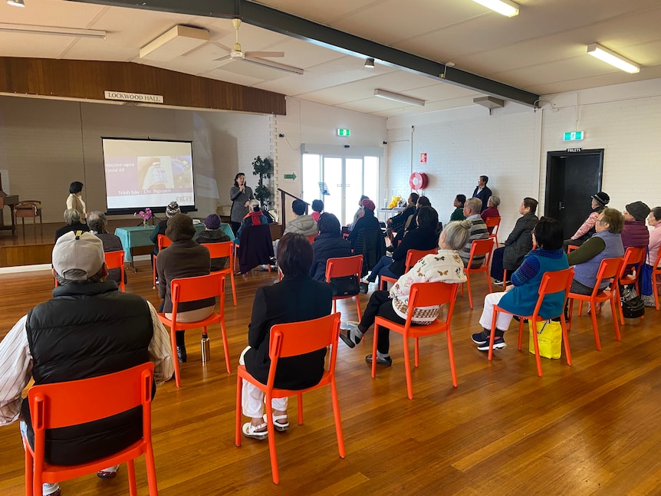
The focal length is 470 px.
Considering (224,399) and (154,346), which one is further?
(224,399)

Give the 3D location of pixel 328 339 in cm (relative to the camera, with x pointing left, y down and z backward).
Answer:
(1, 44, -229)

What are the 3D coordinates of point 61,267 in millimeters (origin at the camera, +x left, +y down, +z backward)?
(975, 70, -1715)

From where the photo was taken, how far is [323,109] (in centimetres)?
1095

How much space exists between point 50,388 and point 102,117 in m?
11.6

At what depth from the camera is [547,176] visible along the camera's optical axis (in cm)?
924

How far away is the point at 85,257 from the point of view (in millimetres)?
1736

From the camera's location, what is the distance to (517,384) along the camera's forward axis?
327 centimetres

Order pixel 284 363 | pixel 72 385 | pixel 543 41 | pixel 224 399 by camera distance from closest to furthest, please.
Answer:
pixel 72 385
pixel 284 363
pixel 224 399
pixel 543 41

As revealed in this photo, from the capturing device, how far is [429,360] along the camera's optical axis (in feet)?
12.1

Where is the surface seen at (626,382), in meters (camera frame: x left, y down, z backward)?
(-2.07, 0.94, -3.29)

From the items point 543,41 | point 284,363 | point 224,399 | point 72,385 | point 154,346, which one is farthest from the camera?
point 543,41

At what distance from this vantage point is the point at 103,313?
1673mm

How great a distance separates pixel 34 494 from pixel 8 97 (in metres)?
11.5

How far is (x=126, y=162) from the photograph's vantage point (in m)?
9.45

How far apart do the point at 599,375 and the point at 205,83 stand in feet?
26.0

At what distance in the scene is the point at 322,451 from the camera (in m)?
2.46

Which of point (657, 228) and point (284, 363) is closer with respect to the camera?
point (284, 363)

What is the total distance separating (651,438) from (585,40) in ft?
16.9

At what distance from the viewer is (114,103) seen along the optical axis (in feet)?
25.6

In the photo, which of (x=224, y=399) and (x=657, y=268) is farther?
(x=657, y=268)

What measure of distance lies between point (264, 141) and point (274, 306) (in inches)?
331

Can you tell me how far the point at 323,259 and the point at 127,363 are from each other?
2.60 meters
